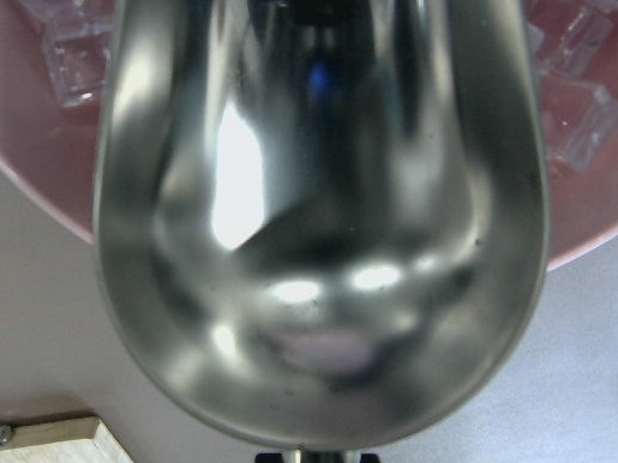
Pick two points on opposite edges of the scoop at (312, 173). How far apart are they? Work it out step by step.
Physical span ≈ 9.8 cm
Endpoints: (96, 173), (544, 173)
Span in pixels = 544 − 96 = 448 px
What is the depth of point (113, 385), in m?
0.348
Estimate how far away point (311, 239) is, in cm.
13.6
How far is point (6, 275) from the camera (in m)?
0.299
